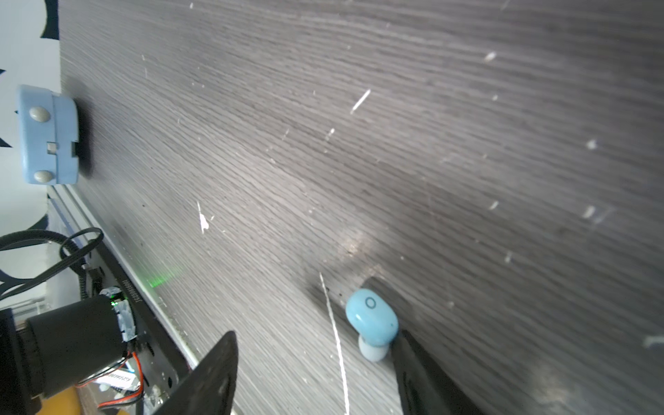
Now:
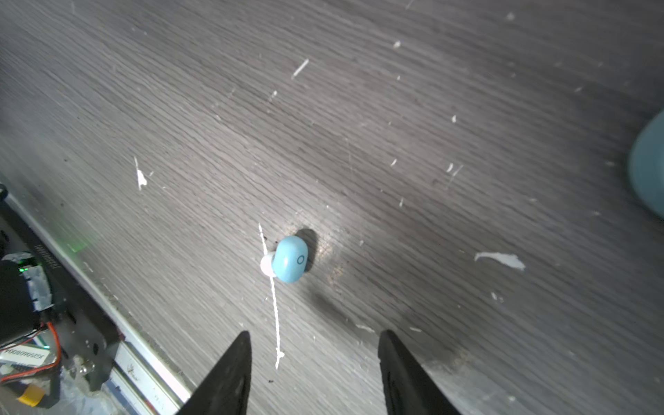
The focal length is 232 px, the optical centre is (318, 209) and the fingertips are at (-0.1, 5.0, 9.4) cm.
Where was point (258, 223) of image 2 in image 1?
[319, 272]
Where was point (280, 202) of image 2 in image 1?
[343, 250]
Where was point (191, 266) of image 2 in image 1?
[251, 311]
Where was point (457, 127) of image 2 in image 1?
[599, 156]
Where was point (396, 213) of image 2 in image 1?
[501, 270]
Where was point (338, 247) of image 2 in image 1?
[418, 307]
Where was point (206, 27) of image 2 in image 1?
[257, 71]
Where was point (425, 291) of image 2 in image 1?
[555, 379]
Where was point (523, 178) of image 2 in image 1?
out of view
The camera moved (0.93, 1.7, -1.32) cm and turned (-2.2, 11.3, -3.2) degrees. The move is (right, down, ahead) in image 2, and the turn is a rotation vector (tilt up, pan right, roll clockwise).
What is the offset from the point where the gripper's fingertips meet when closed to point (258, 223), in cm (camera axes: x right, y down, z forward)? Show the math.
In image 1: (319, 272)
Lens distortion: small, but non-square pixels can throw off triangulation
Depth by eye ≈ 12.7 cm
Right of the camera = (x - centre x) * depth / focal length = (258 - 318) * 12.7 / 232 = -3.3 cm
Down from the camera = (y - centre y) * depth / focal length = (223 - 209) * 12.7 / 232 = 0.8 cm
Offset = (right, down, depth) - fingertips = (-3.3, 0.8, 12.7) - (-0.1, 5.0, 9.4) = (-3.2, -4.2, 3.3) cm
If I closed now, would that point be between the fingertips? no
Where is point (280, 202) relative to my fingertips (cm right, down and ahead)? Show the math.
In image 1: (343, 250)
Lens distortion: small
Without the rotation = (343, 250) rotated by (2.2, -11.3, 3.2) degrees = (295, 241)
Shift in y = 241 - 202 = 39 px
Pixels from centre = 241 - 209 = 32 px
Depth = (focal length * move down - pixels from centre * move ahead) / shift = (232 * 1.7 - 32 * (-1.32)) / 39 = (394.4 - (-42.24)) / 39 = 436.64 / 39 = 11.2 cm
Right of the camera = (x - centre x) * depth / focal length = (280 - 318) * 11.2 / 232 = -1.8 cm
Down from the camera = (y - centre y) * depth / focal length = (202 - 209) * 11.2 / 232 = -0.3 cm
Offset = (right, down, depth) - fingertips = (-1.8, -0.3, 11.2) - (-0.1, 5.0, 9.4) = (-1.7, -5.3, 1.8) cm
If I closed now, would that point be between the fingertips? no
